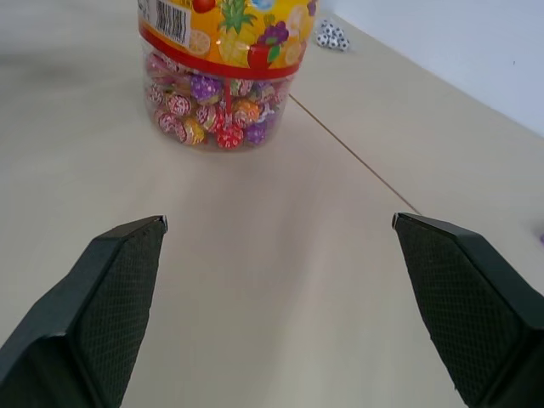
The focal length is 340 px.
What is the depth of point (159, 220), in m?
0.10
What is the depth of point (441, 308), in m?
0.08
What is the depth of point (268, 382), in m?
0.17
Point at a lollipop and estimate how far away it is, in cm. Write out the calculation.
Location: (206, 89)
Endpoints: (191, 87), (220, 94)
Apparent size = √((220 − 191)² + (94 − 87)²) = 30 px
Actual size ≈ 2.2 cm
Distance = focal length × actual size / apparent size = 340 × 2.2 / 30 = 24.9 cm
